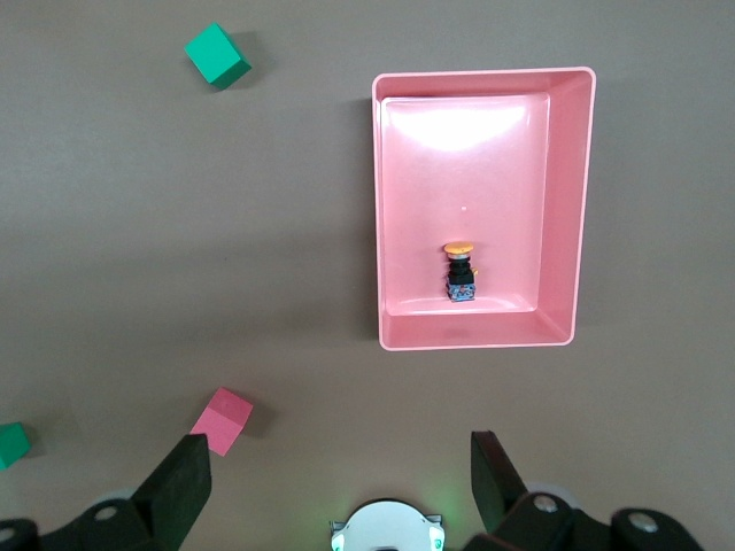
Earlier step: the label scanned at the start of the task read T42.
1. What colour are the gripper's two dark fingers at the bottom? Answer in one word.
Black
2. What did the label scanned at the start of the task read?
It read T42.
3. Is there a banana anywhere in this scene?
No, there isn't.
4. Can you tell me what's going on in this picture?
A robot gripper looks down on a grey surface with a pink bin holding a small toy figure, and a few coloured blocks scattered nearby.
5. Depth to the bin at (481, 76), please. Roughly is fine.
49cm
